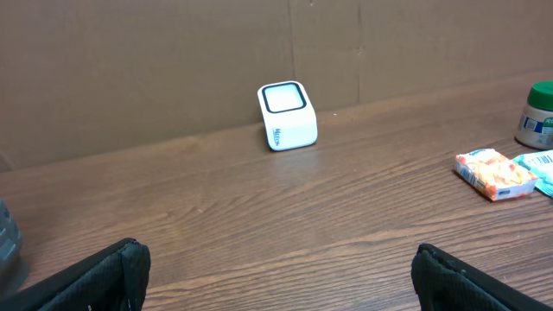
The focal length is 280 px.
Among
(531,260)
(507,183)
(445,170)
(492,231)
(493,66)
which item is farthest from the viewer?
(493,66)

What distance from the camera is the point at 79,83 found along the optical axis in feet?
1.788

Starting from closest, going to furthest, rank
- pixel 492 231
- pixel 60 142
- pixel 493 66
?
1. pixel 492 231
2. pixel 60 142
3. pixel 493 66

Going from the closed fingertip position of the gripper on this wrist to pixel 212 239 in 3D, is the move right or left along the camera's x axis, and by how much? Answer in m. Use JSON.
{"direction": "left", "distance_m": 0.077}

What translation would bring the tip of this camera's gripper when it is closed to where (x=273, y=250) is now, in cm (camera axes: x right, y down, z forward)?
(-0.3, 7.2, 21.5)

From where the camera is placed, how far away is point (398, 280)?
261 mm

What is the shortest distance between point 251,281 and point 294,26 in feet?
1.557

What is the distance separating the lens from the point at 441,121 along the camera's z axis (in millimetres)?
524

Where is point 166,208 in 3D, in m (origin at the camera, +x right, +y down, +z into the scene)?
(-0.158, 0.076, 0.400)

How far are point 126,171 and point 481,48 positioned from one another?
81.1 centimetres

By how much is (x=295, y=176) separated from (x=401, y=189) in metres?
0.148

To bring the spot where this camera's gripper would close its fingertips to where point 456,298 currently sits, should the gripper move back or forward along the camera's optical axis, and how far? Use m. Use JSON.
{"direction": "back", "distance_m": 0.022}

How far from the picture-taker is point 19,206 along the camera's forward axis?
455 mm

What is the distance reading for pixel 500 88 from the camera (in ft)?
2.042

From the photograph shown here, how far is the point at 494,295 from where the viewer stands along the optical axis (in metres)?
0.062

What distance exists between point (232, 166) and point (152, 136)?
0.250 metres

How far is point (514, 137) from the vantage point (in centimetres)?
44.2

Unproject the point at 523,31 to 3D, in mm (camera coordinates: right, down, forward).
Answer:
(568, -286, 642)

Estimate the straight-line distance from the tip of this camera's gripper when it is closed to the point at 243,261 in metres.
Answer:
0.227

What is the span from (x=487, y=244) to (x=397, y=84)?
1.490 ft

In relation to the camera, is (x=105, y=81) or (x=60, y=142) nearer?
(x=105, y=81)

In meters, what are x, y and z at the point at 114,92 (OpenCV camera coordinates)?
(-0.329, -0.128, 0.563)

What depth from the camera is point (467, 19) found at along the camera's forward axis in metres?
0.606

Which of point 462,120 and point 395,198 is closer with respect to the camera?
point 395,198

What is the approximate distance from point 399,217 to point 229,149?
1.053 ft

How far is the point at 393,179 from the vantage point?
15.46 inches
